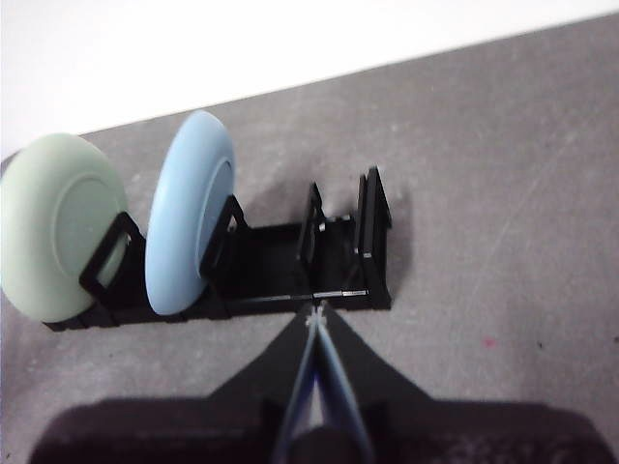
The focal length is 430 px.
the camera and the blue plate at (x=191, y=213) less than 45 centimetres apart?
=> Yes.
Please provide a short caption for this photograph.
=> Tabletop scene viewed from a gripper
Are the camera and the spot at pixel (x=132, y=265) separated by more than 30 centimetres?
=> Yes.
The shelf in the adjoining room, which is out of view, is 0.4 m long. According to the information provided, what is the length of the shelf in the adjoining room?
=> 0.4 m
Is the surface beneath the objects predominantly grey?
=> Yes, the surface is predominantly grey.
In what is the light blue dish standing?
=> In the black rack
